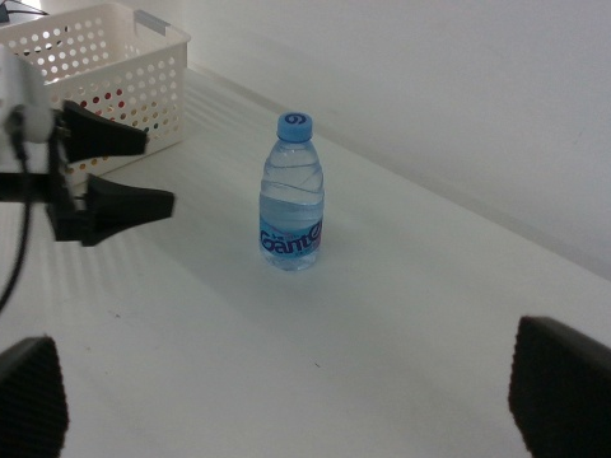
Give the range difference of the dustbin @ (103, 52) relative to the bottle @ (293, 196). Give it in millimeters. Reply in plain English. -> Depth difference is 283 millimetres.
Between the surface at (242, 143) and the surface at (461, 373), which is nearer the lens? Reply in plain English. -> It's the surface at (461, 373).
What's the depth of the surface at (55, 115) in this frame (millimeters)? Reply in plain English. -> Estimated at 429 millimetres.
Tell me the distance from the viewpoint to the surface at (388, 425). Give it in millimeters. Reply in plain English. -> Approximately 485 millimetres.
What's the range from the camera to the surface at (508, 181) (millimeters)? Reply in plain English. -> About 715 millimetres.
